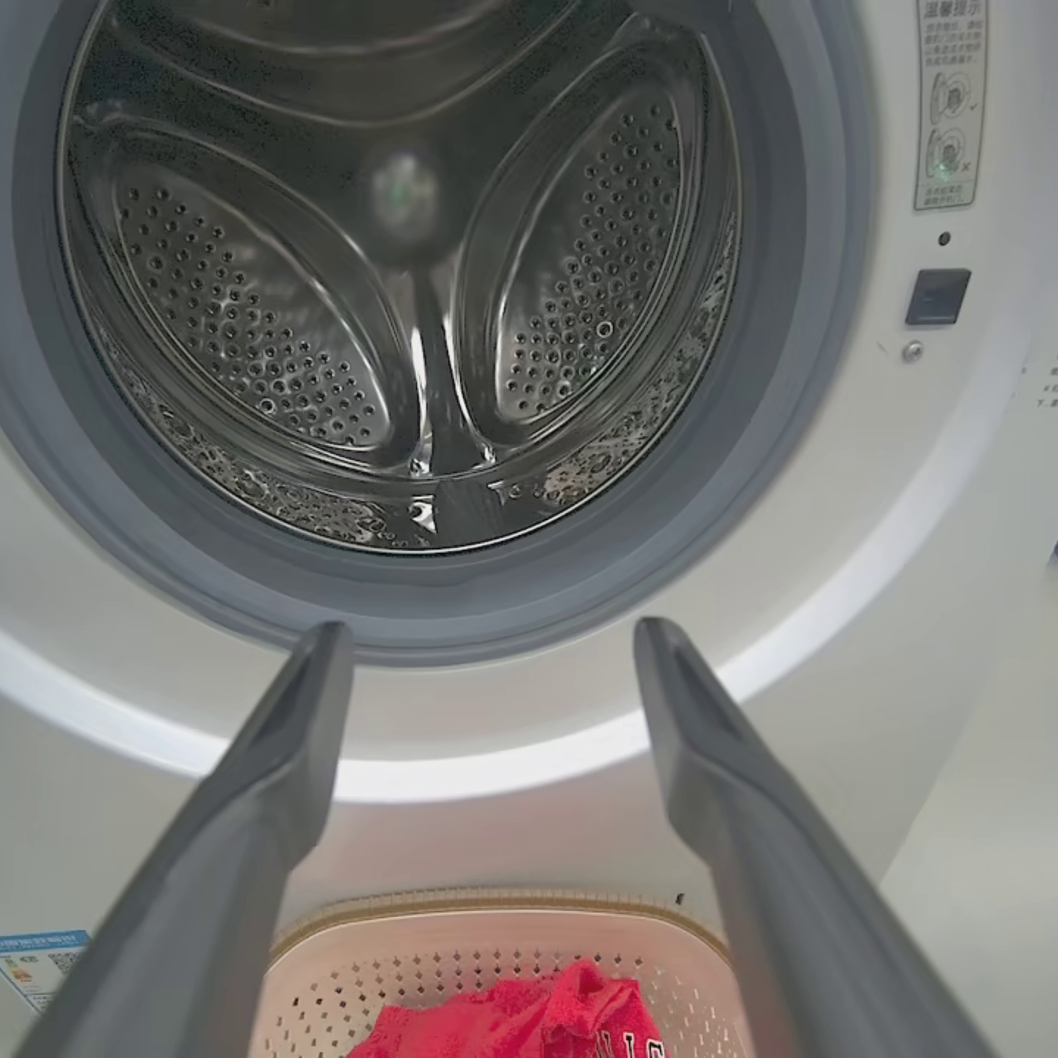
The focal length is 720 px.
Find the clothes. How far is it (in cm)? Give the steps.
Location: (526, 1019)
Opposite edges: (384, 1008), (647, 1008)
Size in the image = 647 - 384 = 263 px
Physical size ~ 12.3 cm
Distance = focal length * physical size / size in the image = 720 * 12.3 / 263 = 33.7 cm
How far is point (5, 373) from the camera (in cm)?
22.6
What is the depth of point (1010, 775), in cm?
63.9
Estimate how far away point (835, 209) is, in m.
0.233
